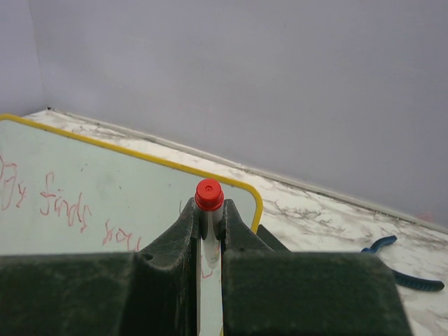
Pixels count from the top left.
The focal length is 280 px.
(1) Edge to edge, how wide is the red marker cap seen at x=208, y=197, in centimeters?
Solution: 1.0 centimeters
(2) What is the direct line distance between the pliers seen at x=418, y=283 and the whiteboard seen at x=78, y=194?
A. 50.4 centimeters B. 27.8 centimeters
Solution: A
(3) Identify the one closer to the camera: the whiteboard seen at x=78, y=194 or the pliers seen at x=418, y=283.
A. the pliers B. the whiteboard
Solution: B
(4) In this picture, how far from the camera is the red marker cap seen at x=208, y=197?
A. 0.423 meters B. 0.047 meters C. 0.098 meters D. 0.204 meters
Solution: C
